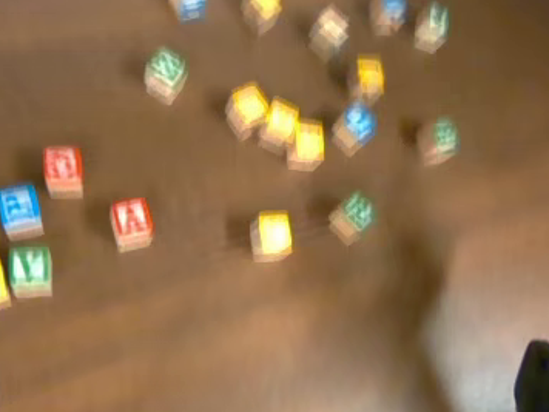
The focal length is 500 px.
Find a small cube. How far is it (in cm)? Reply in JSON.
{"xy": [17, 196], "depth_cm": 42.2}
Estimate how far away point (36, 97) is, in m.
0.49
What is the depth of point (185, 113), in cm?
52.9
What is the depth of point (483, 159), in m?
0.62
